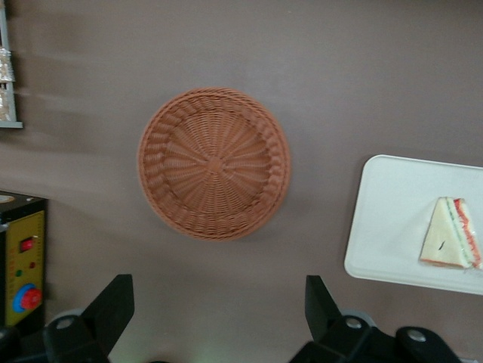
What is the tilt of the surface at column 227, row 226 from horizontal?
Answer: 49°
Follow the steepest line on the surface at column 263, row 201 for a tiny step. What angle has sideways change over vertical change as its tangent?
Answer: 37°
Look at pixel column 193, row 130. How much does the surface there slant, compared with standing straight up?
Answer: 88°
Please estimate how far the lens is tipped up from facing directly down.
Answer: 11°
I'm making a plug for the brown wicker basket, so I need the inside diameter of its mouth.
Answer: 10.8 inches
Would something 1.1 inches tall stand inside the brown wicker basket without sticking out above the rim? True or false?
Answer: true
